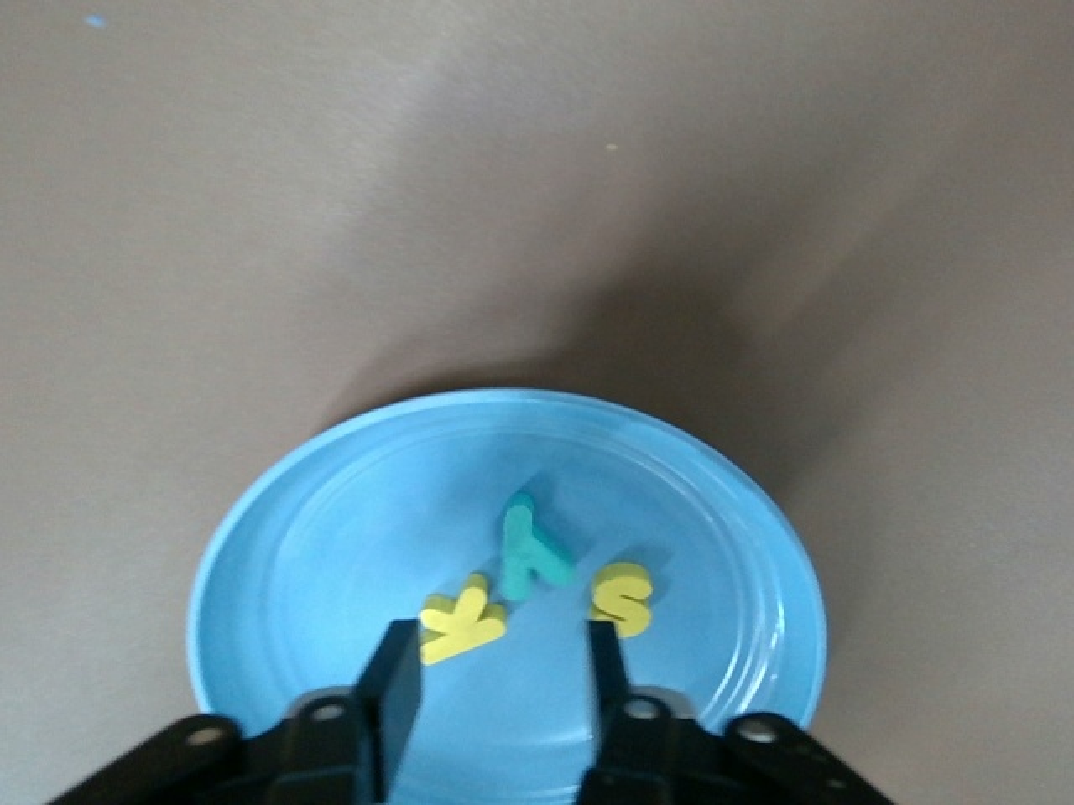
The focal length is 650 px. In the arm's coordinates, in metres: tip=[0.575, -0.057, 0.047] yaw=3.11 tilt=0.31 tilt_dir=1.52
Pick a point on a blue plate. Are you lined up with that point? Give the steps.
Blue plate: pixel (250, 554)
Going straight down, the gripper lands at: (509, 556)
Offset right in the picture ≈ -0.078 m
Offset up in the picture ≈ 0.006 m
Picture right, in the arm's axes = (cos(yaw), sin(yaw)) = (cos(3.11), sin(3.11)) = (-1.000, 0.032)
Picture up, in the arm's axes = (-sin(yaw), cos(yaw)) = (-0.032, -1.000)
Move = offset right * picture right + offset up * picture up = -0.078 * (-1.000, 0.032) + 0.006 * (-0.032, -1.000) = (0.078, -0.008) m
Target = tip + move = (0.575, -0.057) + (0.078, -0.008) = (0.653, -0.065) m
Distance to move = sqrt(0.078^2 + (-0.008)^2) = 0.078 m
Lined up (within 0.02 m)? 0.078 >= 0.02, so no
